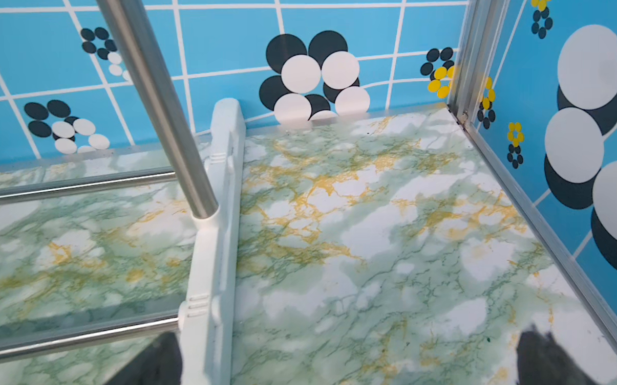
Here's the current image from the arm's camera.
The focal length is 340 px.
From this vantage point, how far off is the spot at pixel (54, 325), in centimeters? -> 33cm
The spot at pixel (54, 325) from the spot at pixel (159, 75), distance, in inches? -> 9in
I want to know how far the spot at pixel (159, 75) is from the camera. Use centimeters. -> 23cm
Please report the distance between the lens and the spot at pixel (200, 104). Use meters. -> 0.49m
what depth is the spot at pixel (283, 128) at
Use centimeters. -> 51cm
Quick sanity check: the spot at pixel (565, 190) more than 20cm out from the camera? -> yes
